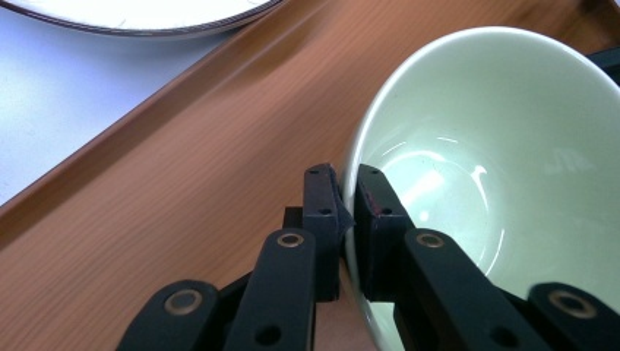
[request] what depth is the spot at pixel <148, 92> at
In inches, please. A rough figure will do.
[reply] 5 in.
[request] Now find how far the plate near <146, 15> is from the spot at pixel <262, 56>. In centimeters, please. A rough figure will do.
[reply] 5 cm.
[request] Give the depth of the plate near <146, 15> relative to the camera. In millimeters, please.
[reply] 129 mm.
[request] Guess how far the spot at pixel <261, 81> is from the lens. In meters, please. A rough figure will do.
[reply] 0.15 m.
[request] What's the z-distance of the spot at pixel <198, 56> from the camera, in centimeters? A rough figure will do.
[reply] 14 cm.
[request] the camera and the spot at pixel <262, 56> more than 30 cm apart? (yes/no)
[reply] No.
